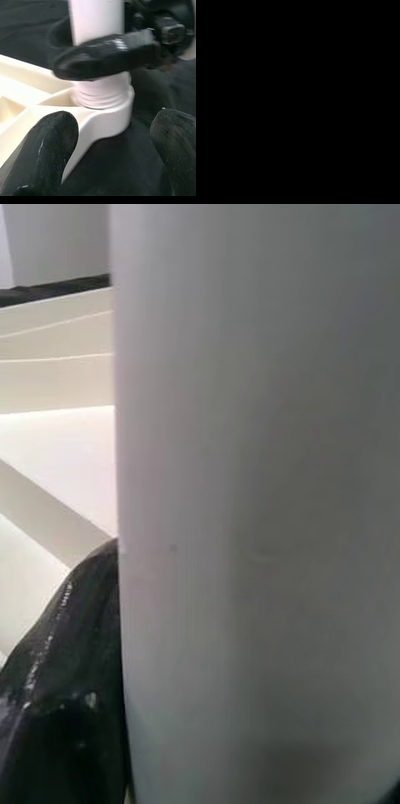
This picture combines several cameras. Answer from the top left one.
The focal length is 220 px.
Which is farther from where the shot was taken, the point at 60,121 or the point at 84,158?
the point at 84,158

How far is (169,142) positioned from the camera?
0.084m

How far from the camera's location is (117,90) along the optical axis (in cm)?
18.4

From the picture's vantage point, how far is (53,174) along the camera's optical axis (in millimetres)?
66

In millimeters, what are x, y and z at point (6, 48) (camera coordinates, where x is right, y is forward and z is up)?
(-137, 333, 74)

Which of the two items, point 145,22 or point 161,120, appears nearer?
point 161,120

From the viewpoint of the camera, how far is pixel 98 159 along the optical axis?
18.4 centimetres

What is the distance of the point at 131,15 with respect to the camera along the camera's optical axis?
153mm

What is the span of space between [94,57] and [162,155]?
2.53 inches

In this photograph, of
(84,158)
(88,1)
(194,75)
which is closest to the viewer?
(88,1)

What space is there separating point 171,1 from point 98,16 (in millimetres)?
47

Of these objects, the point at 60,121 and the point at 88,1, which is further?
the point at 88,1

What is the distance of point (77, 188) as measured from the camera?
16.5 cm

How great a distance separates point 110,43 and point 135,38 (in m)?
0.016

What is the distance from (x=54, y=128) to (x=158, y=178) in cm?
13.5

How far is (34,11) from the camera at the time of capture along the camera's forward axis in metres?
0.465

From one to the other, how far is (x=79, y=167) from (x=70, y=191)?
0.022 meters

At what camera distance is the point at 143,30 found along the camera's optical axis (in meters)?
0.136

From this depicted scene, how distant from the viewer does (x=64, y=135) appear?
84mm

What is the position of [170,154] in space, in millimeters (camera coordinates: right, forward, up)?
(27, 83, -21)

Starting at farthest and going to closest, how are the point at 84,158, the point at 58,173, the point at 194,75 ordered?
the point at 194,75, the point at 84,158, the point at 58,173

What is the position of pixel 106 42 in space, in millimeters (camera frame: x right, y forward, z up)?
(5, 128, 32)

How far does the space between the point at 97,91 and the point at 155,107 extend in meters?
0.080
